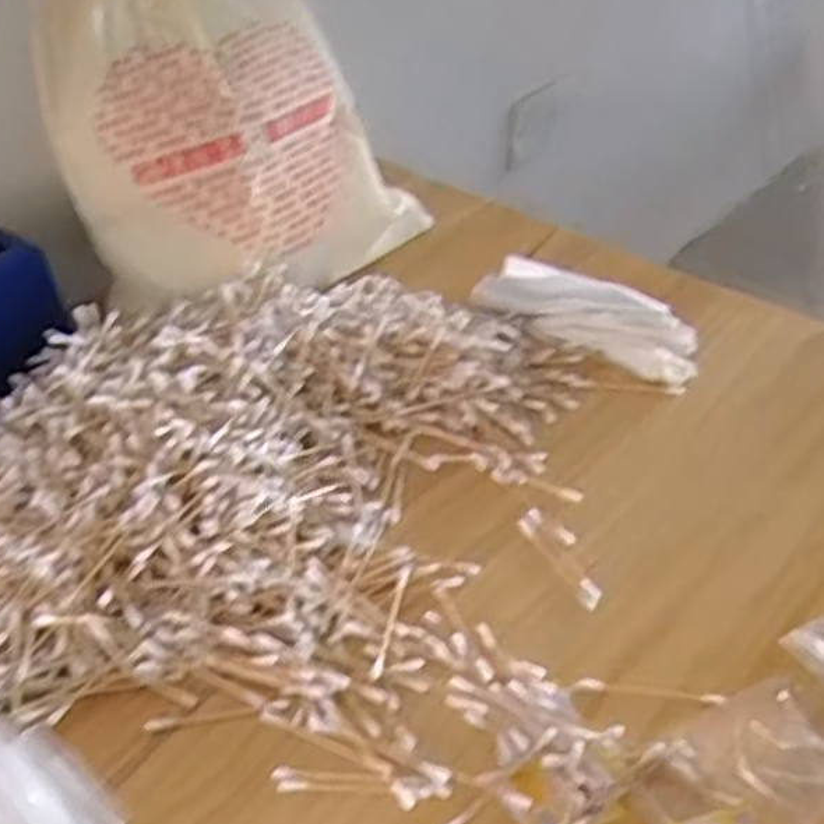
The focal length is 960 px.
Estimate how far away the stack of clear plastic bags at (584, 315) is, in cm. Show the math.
Endpoints: (484, 278), (696, 374)
Physical size ≈ 17.1 cm
Apparent size = √((696 - 484)² + (374 - 278)²) = 233 px
Distance from the camera = focal length × physical size / apparent size = 960 × 17.1 / 233 = 70.5 cm
